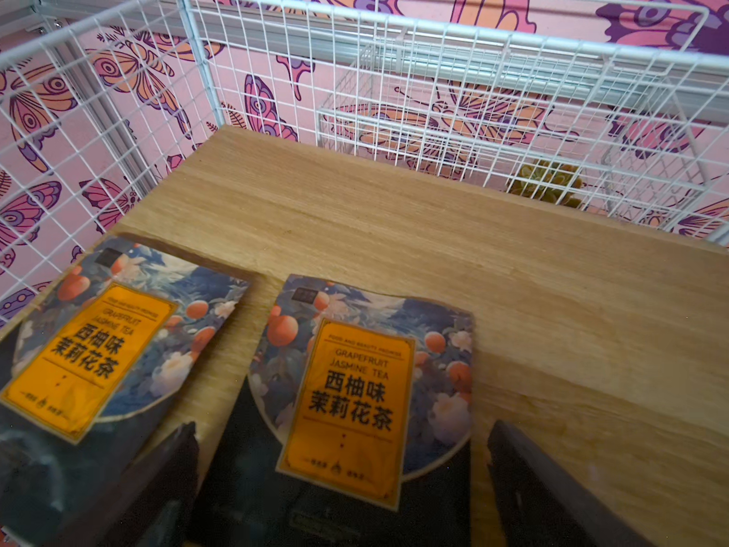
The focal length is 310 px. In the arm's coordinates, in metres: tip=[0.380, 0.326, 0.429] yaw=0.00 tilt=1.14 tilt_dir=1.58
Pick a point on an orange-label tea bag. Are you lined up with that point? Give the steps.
Orange-label tea bag: at (347, 439)
Spot straight below the gripper: (345, 445)
Gap right in the picture ≈ 0.001 m
Gap up in the picture ≈ 0.002 m
Picture right, in the arm's axes = (cos(yaw), sin(yaw)) = (cos(0.00), sin(0.00)) = (1.000, 0.000)
Picture up, in the arm's axes = (-sin(yaw), cos(yaw)) = (0.000, 1.000)
Move = gap right × picture right + gap up × picture up = 0.001 × (1.000, 0.000) + 0.002 × (0.000, 1.000) = (0.001, 0.002) m
Goal = tip + move = (0.380, 0.326) + (0.001, 0.002) = (0.381, 0.328) m
Distance to move = √(0.001² + 0.002²) = 0.002 m
Lined up (within 0.02 m)? 0.002 < 0.02, so yes
